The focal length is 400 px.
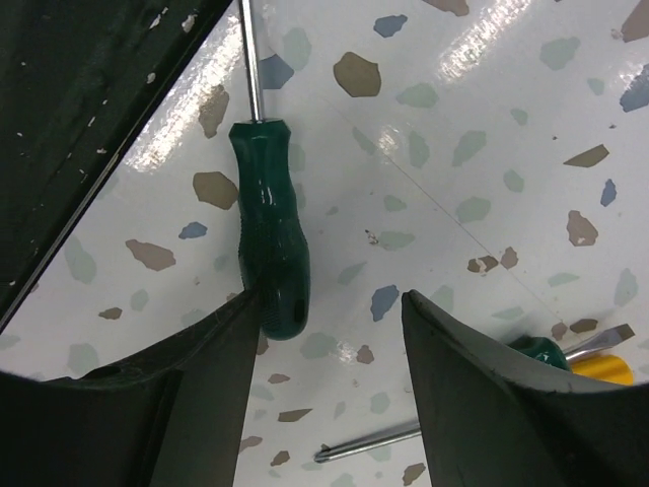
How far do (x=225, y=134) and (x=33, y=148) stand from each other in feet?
0.233

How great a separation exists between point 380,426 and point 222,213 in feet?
0.456

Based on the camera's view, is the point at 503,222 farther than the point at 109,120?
Yes

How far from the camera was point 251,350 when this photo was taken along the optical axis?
13.6 centimetres

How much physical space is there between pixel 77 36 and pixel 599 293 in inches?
9.59

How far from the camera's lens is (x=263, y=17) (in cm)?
14.0

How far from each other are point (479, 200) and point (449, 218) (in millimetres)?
14

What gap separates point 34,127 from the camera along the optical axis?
0.144m

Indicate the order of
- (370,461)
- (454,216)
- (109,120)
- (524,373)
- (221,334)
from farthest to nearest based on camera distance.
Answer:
(370,461)
(454,216)
(109,120)
(221,334)
(524,373)

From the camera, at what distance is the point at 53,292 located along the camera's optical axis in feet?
0.567

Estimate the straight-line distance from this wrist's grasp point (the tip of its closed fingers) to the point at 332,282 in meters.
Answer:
0.031

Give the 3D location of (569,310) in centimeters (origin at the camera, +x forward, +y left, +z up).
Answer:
(19.4, -11.6, -3.0)

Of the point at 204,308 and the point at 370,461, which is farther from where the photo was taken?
the point at 370,461

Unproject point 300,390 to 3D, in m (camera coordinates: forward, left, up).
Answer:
(0.200, 0.016, -0.071)

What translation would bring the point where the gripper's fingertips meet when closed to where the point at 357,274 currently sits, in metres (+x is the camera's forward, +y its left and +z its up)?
(0.030, -0.013, 0.007)

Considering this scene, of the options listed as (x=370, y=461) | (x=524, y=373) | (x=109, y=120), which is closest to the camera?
(x=524, y=373)

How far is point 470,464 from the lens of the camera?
0.254 ft

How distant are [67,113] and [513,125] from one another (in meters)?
0.171

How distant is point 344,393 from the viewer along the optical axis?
203 millimetres

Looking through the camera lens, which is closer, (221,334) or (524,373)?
(524,373)

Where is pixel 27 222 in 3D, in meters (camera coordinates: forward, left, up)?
(0.158, 0.122, 0.011)

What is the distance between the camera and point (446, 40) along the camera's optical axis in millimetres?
147

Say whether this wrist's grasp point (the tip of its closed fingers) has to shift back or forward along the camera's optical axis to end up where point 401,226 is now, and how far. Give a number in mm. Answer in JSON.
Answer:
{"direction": "forward", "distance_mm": 23}

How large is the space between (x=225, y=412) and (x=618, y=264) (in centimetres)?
18.6

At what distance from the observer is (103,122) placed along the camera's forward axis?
0.147 m

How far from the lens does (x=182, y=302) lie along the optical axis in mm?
179

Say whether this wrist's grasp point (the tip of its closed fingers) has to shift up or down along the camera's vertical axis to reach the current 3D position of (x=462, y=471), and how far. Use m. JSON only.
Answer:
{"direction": "down", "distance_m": 0.028}
